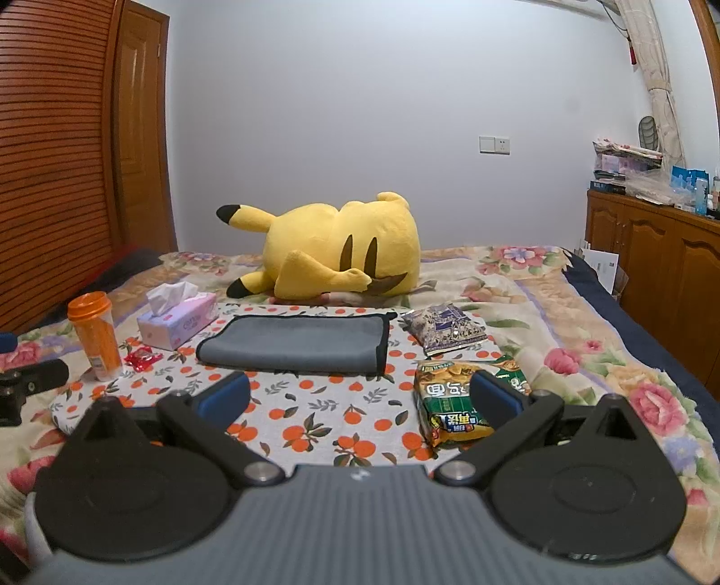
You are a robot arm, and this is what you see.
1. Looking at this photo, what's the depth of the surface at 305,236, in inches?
29.1in.
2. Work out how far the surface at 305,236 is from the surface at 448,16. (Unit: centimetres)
161.4cm.
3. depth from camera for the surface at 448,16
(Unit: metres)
1.300m.
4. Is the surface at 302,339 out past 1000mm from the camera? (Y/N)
N.
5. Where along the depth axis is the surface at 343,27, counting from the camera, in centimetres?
139.6cm.
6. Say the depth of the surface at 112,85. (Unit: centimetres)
71.9cm.
